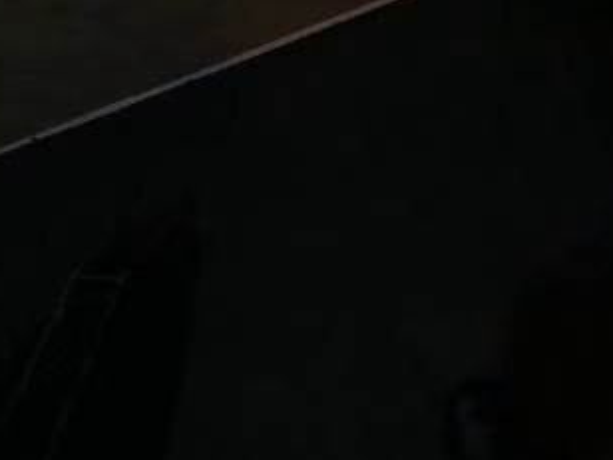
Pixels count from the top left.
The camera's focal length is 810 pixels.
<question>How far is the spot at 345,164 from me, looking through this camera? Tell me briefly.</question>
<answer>In camera coordinates, the spot at 345,164 has a depth of 27.4 inches.</answer>
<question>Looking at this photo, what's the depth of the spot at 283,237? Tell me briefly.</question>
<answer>Relative to the camera, the spot at 283,237 sits at a depth of 28.1 inches.</answer>
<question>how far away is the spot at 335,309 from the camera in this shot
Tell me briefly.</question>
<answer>In this image, the depth of the spot at 335,309 is roughly 27.9 inches.</answer>
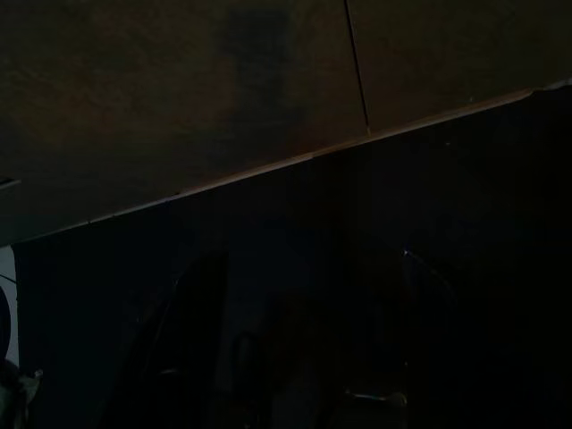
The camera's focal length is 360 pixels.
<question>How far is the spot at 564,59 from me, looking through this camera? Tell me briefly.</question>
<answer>In camera coordinates, the spot at 564,59 has a depth of 20.1 inches.</answer>
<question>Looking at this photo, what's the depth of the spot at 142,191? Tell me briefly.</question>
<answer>Relative to the camera, the spot at 142,191 sits at a depth of 28.2 inches.</answer>
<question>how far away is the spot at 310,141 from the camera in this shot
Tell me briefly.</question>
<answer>In this image, the depth of the spot at 310,141 is roughly 24.8 inches.</answer>
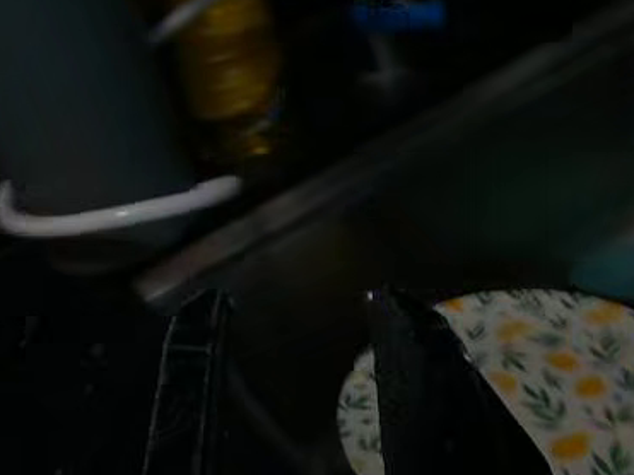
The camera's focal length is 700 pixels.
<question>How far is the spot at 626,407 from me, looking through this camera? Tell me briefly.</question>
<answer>In camera coordinates, the spot at 626,407 has a depth of 14.4 inches.</answer>
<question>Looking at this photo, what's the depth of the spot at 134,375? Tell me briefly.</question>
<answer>Relative to the camera, the spot at 134,375 sits at a depth of 13.3 inches.</answer>
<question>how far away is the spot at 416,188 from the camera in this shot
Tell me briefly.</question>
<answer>In this image, the depth of the spot at 416,188 is roughly 20.2 inches.</answer>
